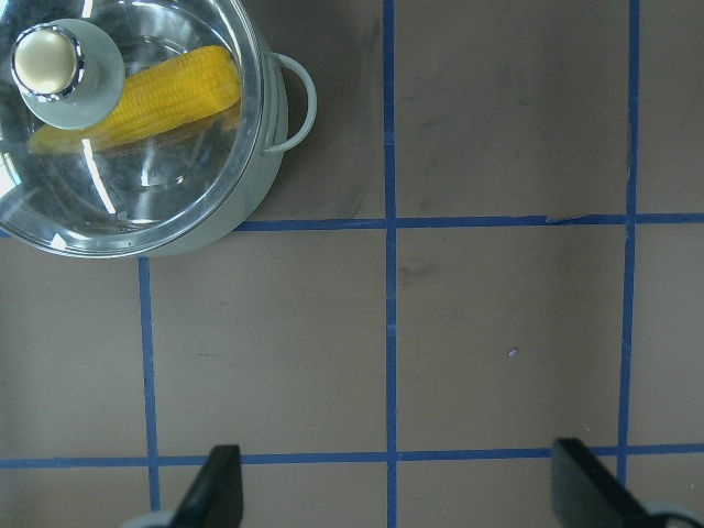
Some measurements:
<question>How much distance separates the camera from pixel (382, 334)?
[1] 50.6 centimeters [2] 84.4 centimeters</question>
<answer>[1] 50.6 centimeters</answer>
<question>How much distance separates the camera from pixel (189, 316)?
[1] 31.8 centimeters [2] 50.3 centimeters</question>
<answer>[2] 50.3 centimeters</answer>
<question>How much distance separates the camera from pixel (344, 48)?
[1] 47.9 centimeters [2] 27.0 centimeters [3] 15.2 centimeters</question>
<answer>[1] 47.9 centimeters</answer>
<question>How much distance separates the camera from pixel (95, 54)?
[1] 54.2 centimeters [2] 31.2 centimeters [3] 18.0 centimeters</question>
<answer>[2] 31.2 centimeters</answer>
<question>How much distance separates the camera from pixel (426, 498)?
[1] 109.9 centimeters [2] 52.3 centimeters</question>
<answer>[2] 52.3 centimeters</answer>
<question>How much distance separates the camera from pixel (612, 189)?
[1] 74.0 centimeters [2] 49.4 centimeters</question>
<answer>[2] 49.4 centimeters</answer>
